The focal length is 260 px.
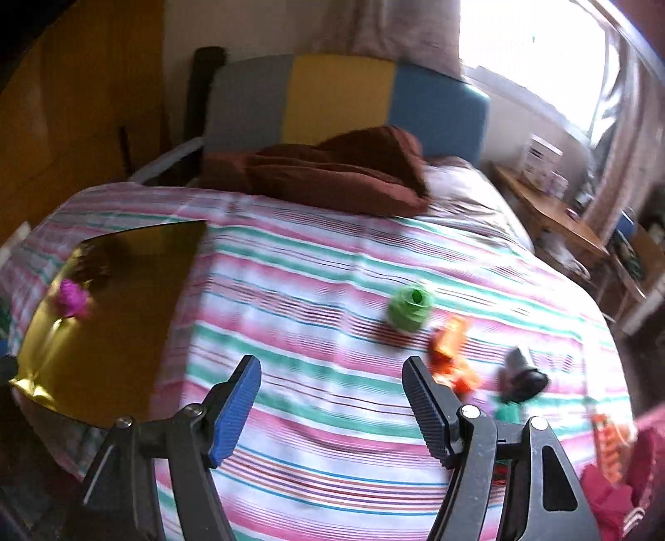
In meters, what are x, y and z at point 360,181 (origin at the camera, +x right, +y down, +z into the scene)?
(0.050, -0.188, 0.407)

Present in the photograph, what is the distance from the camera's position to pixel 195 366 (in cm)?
22.6

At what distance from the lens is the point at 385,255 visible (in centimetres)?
37.8

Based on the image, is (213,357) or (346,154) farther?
(346,154)

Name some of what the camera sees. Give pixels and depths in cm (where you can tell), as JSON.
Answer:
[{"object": "wooden nightstand", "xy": [552, 207]}, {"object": "orange toy", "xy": [451, 351], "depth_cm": 24.6}, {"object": "dark toy", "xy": [522, 376], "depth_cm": 21.5}, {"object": "green toy", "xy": [409, 311], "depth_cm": 27.0}]

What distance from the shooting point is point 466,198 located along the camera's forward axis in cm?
53.6

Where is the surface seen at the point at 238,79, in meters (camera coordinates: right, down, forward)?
(-0.370, -0.849, 0.713)

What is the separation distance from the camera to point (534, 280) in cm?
38.9

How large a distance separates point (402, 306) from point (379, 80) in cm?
85.5

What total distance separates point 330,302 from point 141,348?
0.773 feet

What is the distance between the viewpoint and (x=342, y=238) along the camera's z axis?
1.292 ft

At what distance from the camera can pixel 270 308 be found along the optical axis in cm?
29.0

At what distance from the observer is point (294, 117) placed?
2.563ft

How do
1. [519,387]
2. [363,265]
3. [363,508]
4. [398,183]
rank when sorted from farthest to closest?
1. [398,183]
2. [363,265]
3. [519,387]
4. [363,508]

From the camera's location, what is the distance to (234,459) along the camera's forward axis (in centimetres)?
17.2

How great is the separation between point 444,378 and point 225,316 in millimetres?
246

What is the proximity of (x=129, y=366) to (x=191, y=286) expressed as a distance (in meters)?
0.123

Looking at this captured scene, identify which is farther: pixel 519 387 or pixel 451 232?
pixel 451 232
